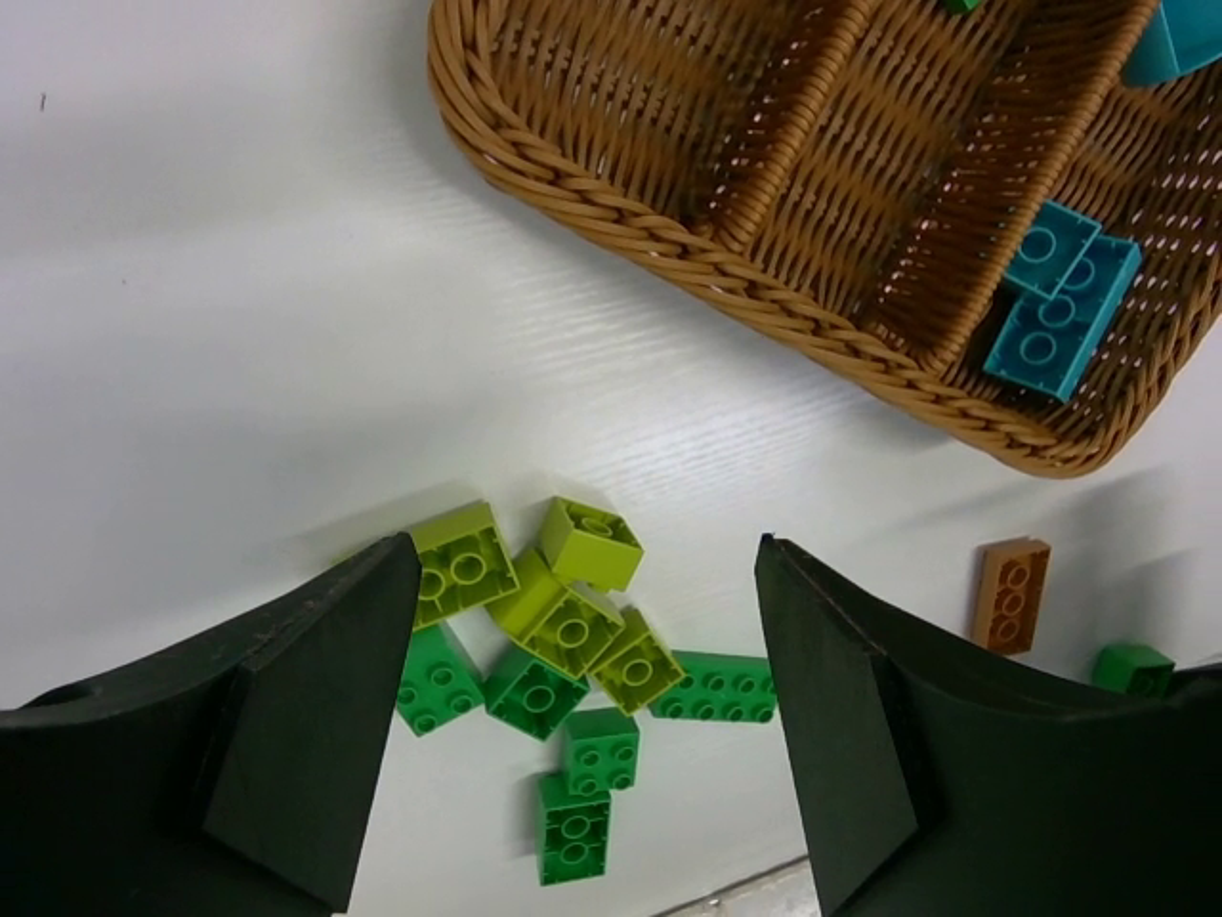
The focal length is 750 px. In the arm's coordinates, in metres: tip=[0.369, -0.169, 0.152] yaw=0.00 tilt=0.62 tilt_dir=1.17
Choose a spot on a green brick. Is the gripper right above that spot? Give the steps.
Green brick: at (600, 736)
Going straight down, the gripper lands at: (494, 398)
Offset right in the image ~ 0.036 m
Offset up in the image ~ -0.153 m
Image right, in the arm's axes = (cos(yaw), sin(yaw)) = (cos(0.00), sin(0.00)) = (1.000, 0.000)
Image up, in the arm's axes = (-sin(yaw), cos(yaw)) = (0.000, 1.000)
Move = offset right * image right + offset up * image up = 0.036 * (1.000, 0.000) + (-0.153) * (0.000, 1.000) = (0.036, -0.153) m
New position = tip + move = (0.369, -0.169) + (0.036, -0.153) = (0.405, -0.322) m
Length of the move = sqrt(0.036**2 + (-0.153)**2) = 0.157 m
Lined up (within 0.02 m)? 0.157 >= 0.02, so no
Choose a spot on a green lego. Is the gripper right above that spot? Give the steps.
Green lego: at (587, 543)
Going straight down, the gripper lands at: (494, 398)
Offset right in the image ~ 0.028 m
Offset up in the image ~ -0.051 m
Image right, in the arm's axes = (cos(yaw), sin(yaw)) = (cos(0.00), sin(0.00)) = (1.000, 0.000)
Image up, in the arm's axes = (-sin(yaw), cos(yaw)) = (0.000, 1.000)
Move = offset right * image right + offset up * image up = 0.028 * (1.000, 0.000) + (-0.051) * (0.000, 1.000) = (0.028, -0.051) m
New position = tip + move = (0.369, -0.169) + (0.028, -0.051) = (0.397, -0.220) m
Length of the move = sqrt(0.028**2 + (-0.051)**2) = 0.058 m
Lined up (within 0.02 m)? 0.058 >= 0.02, so no
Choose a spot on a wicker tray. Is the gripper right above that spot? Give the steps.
Wicker tray: at (829, 167)
Going straight down, the gripper lands at: (494, 398)
Offset right in the image ~ 0.127 m
Offset up in the image ~ 0.082 m
Image right, in the arm's axes = (cos(yaw), sin(yaw)) = (cos(0.00), sin(0.00)) = (1.000, 0.000)
Image up, in the arm's axes = (-sin(yaw), cos(yaw)) = (0.000, 1.000)
Move = offset right * image right + offset up * image up = 0.127 * (1.000, 0.000) + 0.082 * (0.000, 1.000) = (0.127, 0.082) m
New position = tip + move = (0.369, -0.169) + (0.127, 0.082) = (0.496, -0.087) m
Length of the move = sqrt(0.127**2 + 0.082**2) = 0.151 m
Lined up (within 0.02 m)? 0.151 >= 0.02, so no
